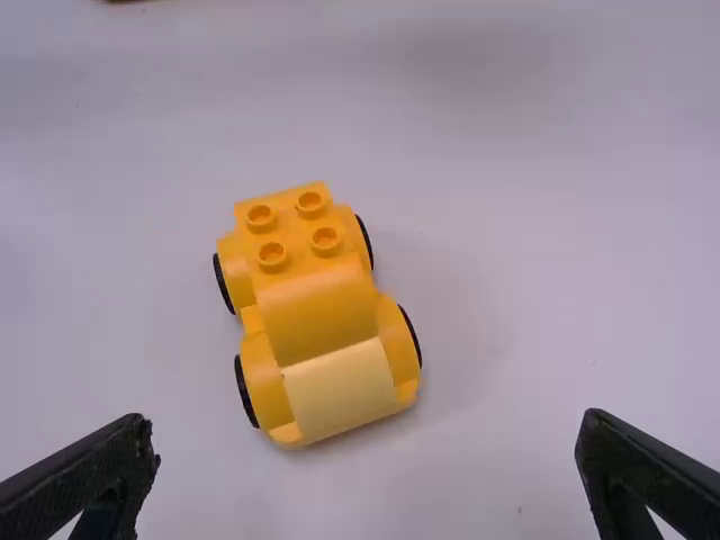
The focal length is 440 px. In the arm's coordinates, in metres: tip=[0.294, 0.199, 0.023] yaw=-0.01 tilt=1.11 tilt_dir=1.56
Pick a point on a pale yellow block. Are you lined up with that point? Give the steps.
Pale yellow block: at (341, 390)
Where the gripper would land, going straight down: (368, 497)
Gap right in the image: about -0.008 m
Gap up in the image: about 0.025 m
Image right, in the arm's axes = (cos(yaw), sin(yaw)) = (cos(-0.01), sin(-0.01)) = (1.000, -0.010)
Image up, in the arm's axes = (-sin(yaw), cos(yaw)) = (0.010, 1.000)
Move = gap right * image right + gap up * image up = -0.008 * (1.000, -0.010) + 0.025 * (0.010, 1.000) = (-0.008, 0.025) m
New position = tip + move = (0.294, 0.199) + (-0.008, 0.025) = (0.286, 0.224) m
Length of the move = sqrt((-0.008)^2 + 0.025^2) = 0.026 m
Lined up (within 0.02 m)? 0.026 >= 0.02, so no
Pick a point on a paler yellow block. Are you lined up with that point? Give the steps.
Paler yellow block: at (329, 362)
Where the gripper would land, going straight down: (368, 497)
Gap right in the image: about -0.011 m
Gap up in the image: about 0.031 m
Image right, in the arm's axes = (cos(yaw), sin(yaw)) = (cos(-0.01), sin(-0.01)) = (1.000, -0.010)
Image up, in the arm's axes = (-sin(yaw), cos(yaw)) = (0.010, 1.000)
Move = gap right * image right + gap up * image up = -0.011 * (1.000, -0.010) + 0.031 * (0.010, 1.000) = (-0.011, 0.031) m
New position = tip + move = (0.294, 0.199) + (-0.011, 0.031) = (0.283, 0.230) m
Length of the move = sqrt((-0.011)^2 + 0.031^2) = 0.033 m
Lined up (within 0.02 m)? 0.033 >= 0.02, so no
